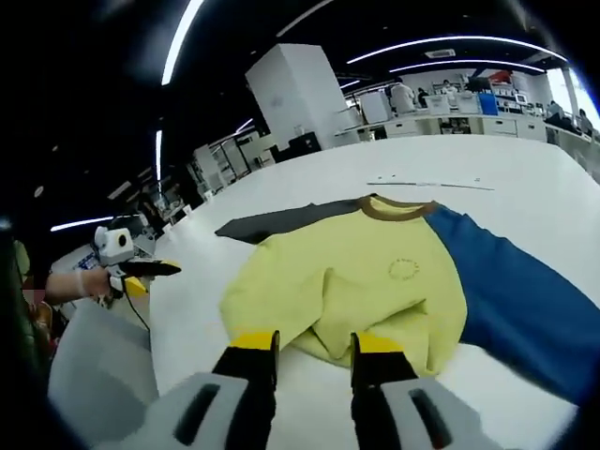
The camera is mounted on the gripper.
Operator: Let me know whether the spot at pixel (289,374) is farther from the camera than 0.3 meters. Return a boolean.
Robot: False
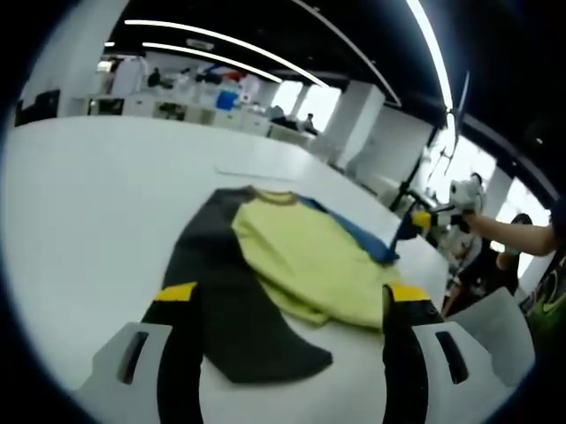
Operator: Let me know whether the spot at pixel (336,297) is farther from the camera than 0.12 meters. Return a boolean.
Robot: True
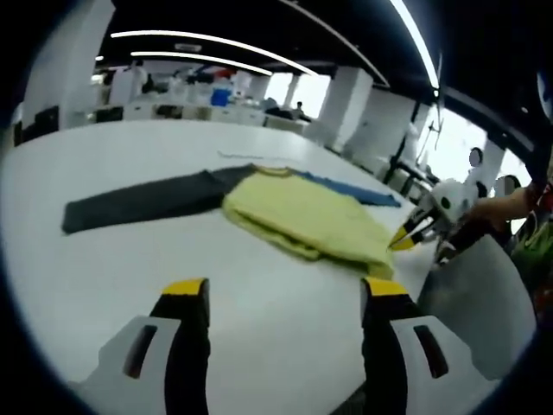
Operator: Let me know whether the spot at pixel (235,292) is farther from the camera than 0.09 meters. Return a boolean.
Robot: True
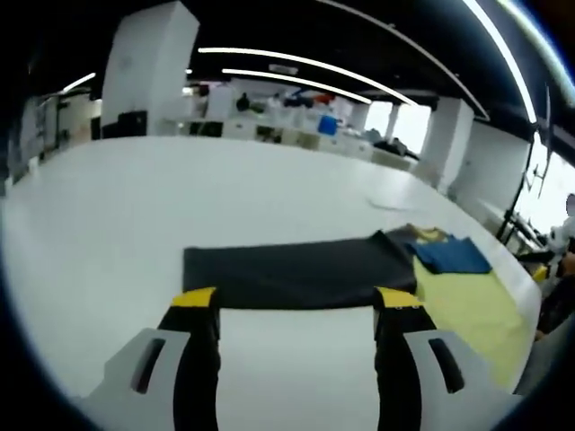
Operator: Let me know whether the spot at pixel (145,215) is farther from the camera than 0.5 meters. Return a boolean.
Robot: False
